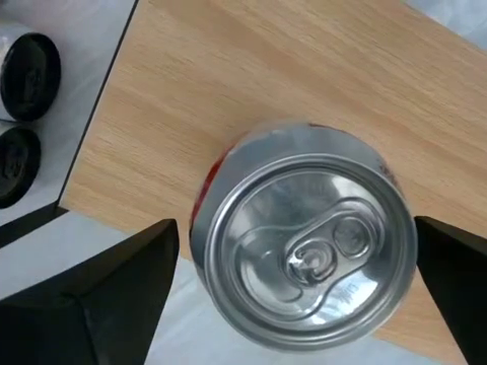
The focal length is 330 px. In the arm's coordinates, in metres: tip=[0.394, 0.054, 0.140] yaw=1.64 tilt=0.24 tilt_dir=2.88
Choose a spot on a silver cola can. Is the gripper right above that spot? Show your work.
Silver cola can: at (303, 234)
Spot straight below the gripper: (293, 239)
Offset right in the picture ≈ -0.001 m
Offset up in the picture ≈ 0.007 m
Picture right, in the arm's axes = (cos(yaw), sin(yaw)) = (cos(1.64), sin(1.64)) = (-0.069, 0.998)
Picture up, in the arm's axes = (-sin(yaw), cos(yaw)) = (-0.998, -0.069)
Move = offset right × picture right + offset up × picture up = -0.001 × (-0.069, 0.998) + 0.007 × (-0.998, -0.069) = (-0.007, -0.001) m
New position = tip + move = (0.394, 0.054) + (-0.007, -0.001) = (0.387, 0.053) m
Distance to move = √((-0.007)² + (-0.001)²) = 0.007 m
Lined up (within 0.02 m)? 0.007 < 0.02, so yes
